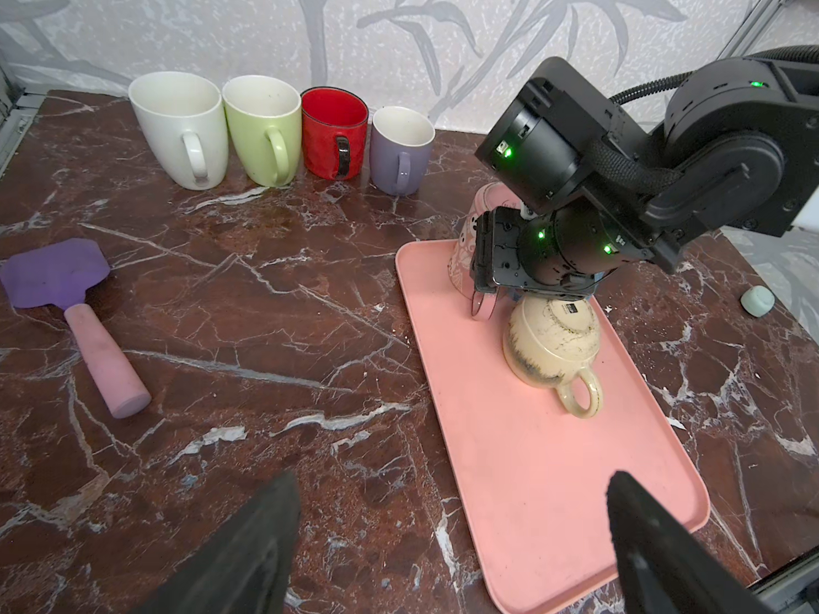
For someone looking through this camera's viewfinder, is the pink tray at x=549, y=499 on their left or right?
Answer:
Right.
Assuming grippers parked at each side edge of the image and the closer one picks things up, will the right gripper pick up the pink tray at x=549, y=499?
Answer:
Yes.
